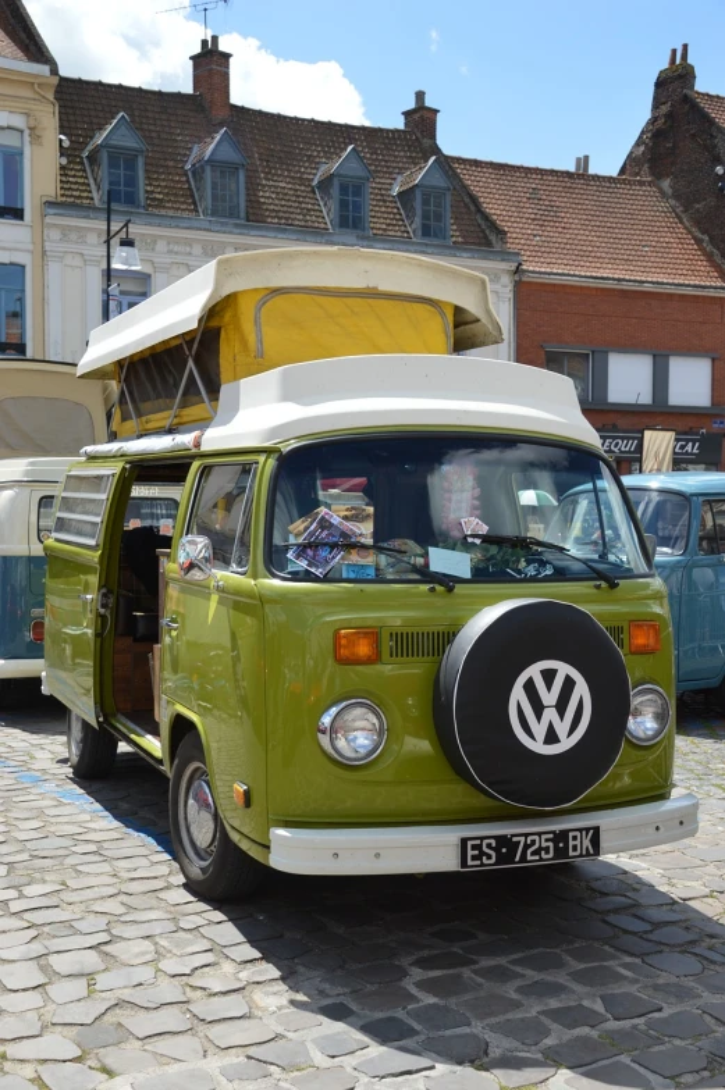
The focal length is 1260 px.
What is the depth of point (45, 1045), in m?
4.188
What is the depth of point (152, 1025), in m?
4.387
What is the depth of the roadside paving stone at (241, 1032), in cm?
430.9
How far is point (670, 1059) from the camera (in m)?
4.109
